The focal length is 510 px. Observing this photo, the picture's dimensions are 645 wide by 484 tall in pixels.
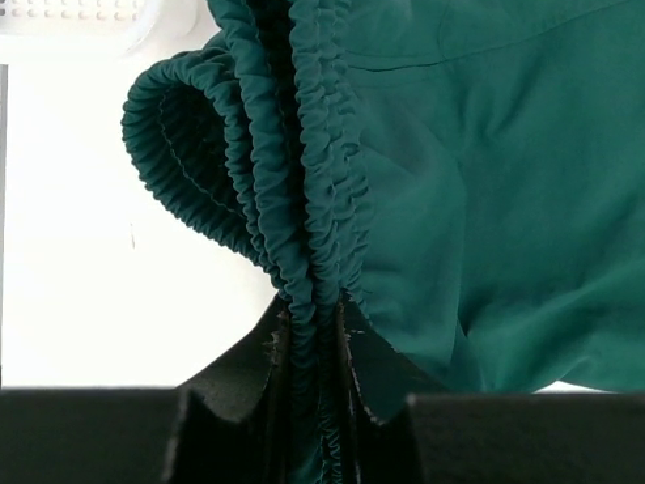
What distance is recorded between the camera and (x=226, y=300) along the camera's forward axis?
388 mm

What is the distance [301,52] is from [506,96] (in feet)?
0.781

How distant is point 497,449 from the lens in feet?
0.110

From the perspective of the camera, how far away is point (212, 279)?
38.9cm

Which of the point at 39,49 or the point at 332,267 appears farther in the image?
the point at 39,49

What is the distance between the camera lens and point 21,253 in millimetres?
430

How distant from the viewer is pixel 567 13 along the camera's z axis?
0.312 meters

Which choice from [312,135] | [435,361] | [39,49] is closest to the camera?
[312,135]

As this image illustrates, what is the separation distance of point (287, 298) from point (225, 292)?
271mm

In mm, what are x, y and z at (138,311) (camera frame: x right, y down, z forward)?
(-148, 56, 409)

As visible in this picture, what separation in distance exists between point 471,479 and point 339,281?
0.323 feet

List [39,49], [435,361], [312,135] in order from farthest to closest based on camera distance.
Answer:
[39,49]
[435,361]
[312,135]

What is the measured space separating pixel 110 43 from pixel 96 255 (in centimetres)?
16.5

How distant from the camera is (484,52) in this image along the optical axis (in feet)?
1.036

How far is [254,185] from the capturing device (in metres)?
0.124

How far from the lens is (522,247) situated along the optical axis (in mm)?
327

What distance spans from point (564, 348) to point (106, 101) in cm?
37.2

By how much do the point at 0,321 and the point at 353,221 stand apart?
433 mm

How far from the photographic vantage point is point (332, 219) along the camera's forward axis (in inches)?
4.97

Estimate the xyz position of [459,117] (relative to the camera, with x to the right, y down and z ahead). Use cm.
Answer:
(8.4, -7.8, 31.8)

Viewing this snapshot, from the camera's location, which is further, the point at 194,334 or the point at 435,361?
the point at 194,334

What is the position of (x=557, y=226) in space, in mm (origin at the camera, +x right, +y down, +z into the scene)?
(148, -10, 325)

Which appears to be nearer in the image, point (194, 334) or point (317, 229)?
point (317, 229)
